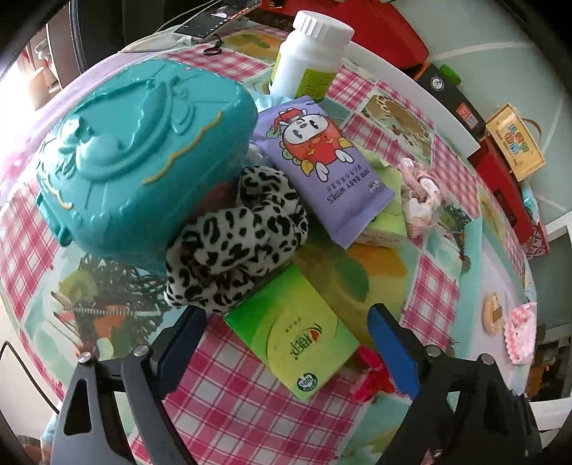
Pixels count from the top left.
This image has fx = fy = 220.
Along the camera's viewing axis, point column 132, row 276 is 11.3 centimetres out.
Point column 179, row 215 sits 6.3 centimetres from the camera.
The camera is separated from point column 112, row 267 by 11.0 centimetres.
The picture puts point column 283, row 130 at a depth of 12.2 centimetres.
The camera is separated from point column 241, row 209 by 8.1 centimetres.
